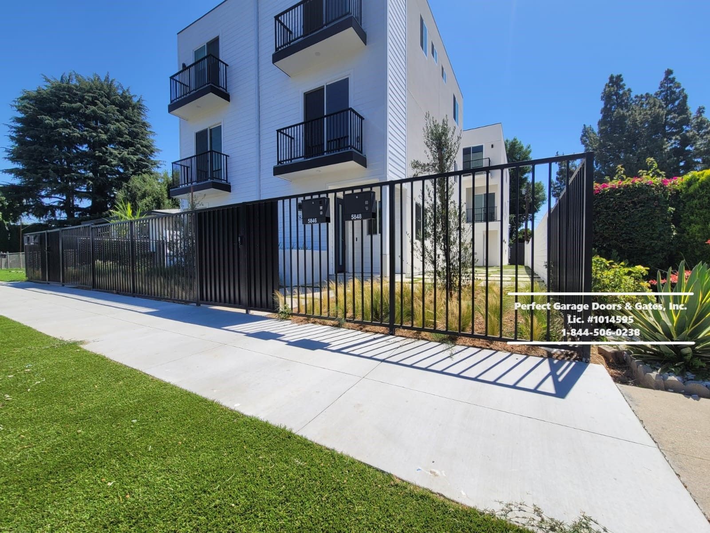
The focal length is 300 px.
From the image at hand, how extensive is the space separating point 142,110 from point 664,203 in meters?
38.0

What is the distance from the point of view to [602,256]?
684cm

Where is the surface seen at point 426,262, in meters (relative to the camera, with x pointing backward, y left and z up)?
(-6.68, -1.60, 0.08)

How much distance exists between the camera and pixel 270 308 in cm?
557

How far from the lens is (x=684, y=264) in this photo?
10.6 ft

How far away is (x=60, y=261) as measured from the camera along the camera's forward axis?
10.7m

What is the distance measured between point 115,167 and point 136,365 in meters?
31.2

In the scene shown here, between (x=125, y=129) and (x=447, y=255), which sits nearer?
(x=447, y=255)

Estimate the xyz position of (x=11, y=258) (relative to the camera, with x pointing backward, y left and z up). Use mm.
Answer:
(-24391, 28219, 638)

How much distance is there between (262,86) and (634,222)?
1189cm

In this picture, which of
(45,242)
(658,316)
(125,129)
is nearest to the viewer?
(658,316)

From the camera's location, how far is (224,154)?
1177 cm

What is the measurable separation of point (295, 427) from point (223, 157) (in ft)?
40.3

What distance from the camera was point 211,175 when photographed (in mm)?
11961

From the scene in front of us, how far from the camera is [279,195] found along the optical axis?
10523 mm

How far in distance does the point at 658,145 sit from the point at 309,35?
34.4 metres

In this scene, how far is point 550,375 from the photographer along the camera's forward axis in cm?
288

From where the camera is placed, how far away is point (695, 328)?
111 inches

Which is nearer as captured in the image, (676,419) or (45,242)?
(676,419)

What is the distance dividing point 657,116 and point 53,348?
140 ft

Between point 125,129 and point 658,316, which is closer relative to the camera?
point 658,316

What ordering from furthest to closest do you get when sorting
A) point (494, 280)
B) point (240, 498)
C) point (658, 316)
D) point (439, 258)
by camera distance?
point (494, 280), point (439, 258), point (658, 316), point (240, 498)

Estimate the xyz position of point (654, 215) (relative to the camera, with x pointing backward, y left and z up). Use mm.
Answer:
(-6316, -6364, 1090)
